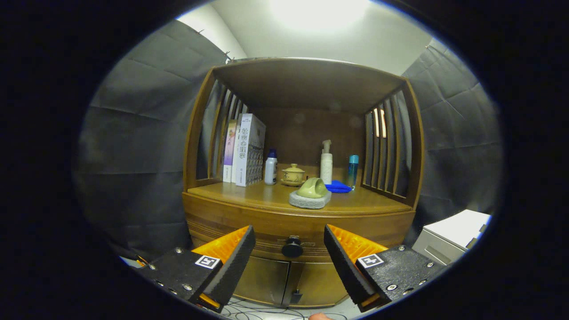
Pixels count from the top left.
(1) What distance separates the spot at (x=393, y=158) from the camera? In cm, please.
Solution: 35.0 cm
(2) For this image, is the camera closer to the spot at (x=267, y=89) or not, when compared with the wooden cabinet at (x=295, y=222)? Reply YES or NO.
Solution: NO
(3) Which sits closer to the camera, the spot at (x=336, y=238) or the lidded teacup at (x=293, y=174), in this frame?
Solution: the spot at (x=336, y=238)
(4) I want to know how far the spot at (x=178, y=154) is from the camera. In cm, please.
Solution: 72.2 cm
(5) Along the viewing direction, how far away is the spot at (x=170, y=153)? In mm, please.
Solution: 663 mm
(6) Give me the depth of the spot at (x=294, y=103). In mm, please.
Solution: 547 mm
